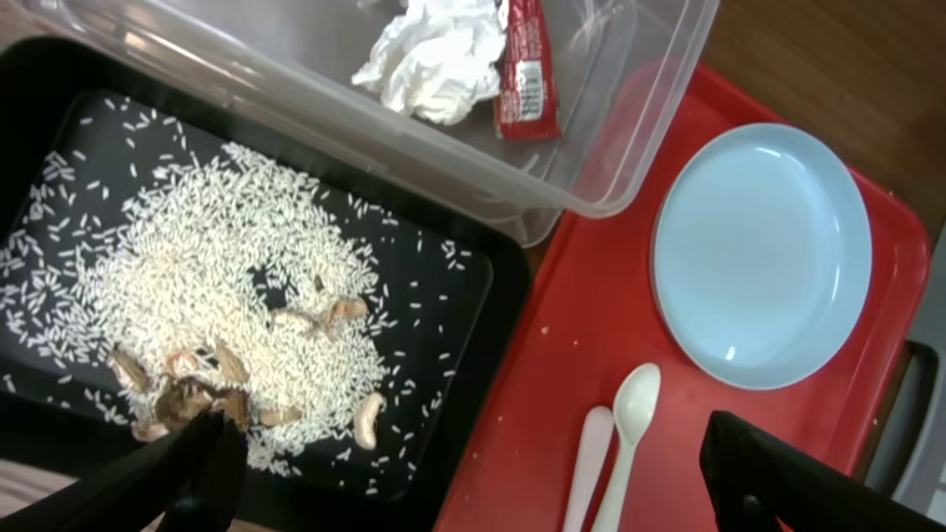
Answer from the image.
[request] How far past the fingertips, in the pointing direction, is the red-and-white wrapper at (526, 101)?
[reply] Something like 22.4 cm.
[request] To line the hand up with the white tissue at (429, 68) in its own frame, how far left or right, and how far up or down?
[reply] To center the white tissue at (429, 68) on the tool axis, the gripper moves 2.4 cm to the left and 5.5 cm up.
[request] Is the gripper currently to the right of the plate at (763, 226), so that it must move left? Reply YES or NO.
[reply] NO.
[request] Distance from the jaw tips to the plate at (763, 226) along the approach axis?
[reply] Close to 26.1 cm.
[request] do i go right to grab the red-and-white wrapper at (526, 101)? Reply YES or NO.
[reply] YES.
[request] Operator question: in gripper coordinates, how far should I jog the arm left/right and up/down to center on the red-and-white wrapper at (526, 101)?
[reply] Go 3.1 cm to the right and 3.6 cm up.
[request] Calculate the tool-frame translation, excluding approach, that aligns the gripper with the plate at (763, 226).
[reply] The alignment correction needed for the plate at (763, 226) in the tool frame is 21.5 cm to the right and 5.6 cm down.
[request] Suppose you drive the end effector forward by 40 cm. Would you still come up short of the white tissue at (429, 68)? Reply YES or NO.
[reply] NO.
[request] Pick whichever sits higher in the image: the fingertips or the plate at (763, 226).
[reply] In the image, the plate at (763, 226) appears higher than the fingertips.
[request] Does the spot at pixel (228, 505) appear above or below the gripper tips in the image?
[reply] The spot at pixel (228, 505) appears below the gripper tips in the image.
